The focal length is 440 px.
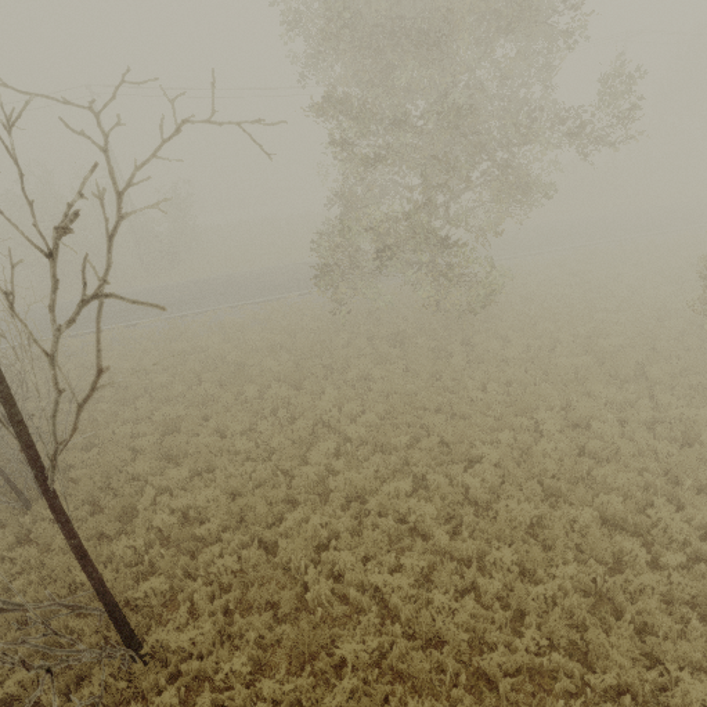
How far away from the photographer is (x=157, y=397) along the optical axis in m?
14.3

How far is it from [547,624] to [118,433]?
38.6ft

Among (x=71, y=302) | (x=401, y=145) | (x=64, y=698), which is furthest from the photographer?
(x=71, y=302)

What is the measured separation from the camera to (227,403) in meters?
14.5

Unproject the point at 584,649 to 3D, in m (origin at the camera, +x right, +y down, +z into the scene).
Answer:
(3.45, 4.44, 6.49)

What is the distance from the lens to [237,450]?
11693 millimetres

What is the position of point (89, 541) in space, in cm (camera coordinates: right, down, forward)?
(-581, 415, 949)

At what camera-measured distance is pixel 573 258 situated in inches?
963

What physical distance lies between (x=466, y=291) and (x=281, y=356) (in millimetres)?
7172

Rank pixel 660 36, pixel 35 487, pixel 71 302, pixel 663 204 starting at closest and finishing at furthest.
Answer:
1. pixel 35 487
2. pixel 71 302
3. pixel 663 204
4. pixel 660 36

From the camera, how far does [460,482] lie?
31.7ft

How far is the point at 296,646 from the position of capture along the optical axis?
675 cm

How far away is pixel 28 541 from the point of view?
31.9 ft

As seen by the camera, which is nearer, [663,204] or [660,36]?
[663,204]

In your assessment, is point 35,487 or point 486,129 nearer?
point 35,487

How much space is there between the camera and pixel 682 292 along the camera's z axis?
17.6 meters

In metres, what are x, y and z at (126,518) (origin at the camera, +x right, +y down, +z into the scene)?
(-5.14, 3.74, 9.80)

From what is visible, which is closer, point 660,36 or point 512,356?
point 512,356

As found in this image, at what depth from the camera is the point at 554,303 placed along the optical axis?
18261mm

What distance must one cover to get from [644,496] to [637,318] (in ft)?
31.2

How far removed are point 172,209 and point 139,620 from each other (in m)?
32.1

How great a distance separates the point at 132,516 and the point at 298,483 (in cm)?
396
